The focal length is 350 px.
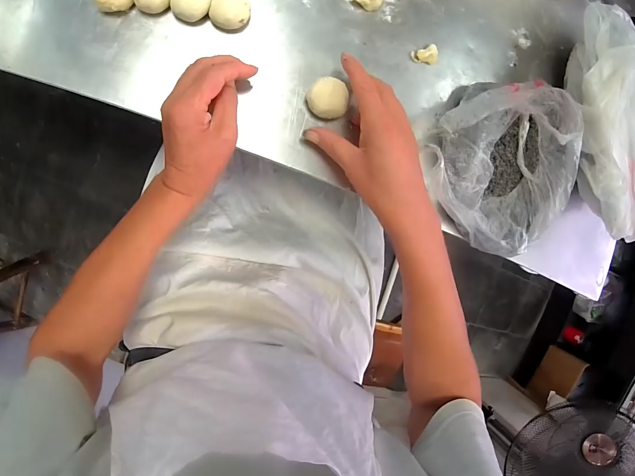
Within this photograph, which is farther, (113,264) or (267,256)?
(267,256)

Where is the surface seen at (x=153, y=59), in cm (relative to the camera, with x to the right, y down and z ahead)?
(-17.1, -19.1, 31.2)

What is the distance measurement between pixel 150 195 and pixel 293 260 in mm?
222

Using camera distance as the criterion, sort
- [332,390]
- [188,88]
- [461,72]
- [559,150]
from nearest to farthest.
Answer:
[188,88] → [332,390] → [559,150] → [461,72]

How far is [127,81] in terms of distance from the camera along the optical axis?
30.8 centimetres

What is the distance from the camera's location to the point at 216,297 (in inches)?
15.68

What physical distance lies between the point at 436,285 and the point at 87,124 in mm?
1192

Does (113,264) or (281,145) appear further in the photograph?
(281,145)

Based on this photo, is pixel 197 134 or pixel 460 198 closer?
pixel 197 134

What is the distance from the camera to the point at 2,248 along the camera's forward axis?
923mm

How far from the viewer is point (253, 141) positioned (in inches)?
14.16

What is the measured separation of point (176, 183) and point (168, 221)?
0.123 feet

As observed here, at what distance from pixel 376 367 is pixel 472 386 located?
0.379 meters

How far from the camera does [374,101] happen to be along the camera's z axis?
31.0 centimetres

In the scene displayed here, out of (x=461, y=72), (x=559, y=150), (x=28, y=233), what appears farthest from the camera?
(x=28, y=233)

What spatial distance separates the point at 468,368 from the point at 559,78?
49.7 centimetres

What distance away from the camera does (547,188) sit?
39.0cm

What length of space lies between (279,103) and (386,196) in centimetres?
15.5

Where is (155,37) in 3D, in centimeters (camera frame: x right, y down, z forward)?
(-17.0, -21.7, 30.8)

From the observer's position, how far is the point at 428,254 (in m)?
0.319

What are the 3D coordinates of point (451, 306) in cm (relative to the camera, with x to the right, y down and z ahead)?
(13.6, 7.0, 33.4)

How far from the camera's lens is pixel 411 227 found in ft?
1.028

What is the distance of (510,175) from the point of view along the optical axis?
1.362ft
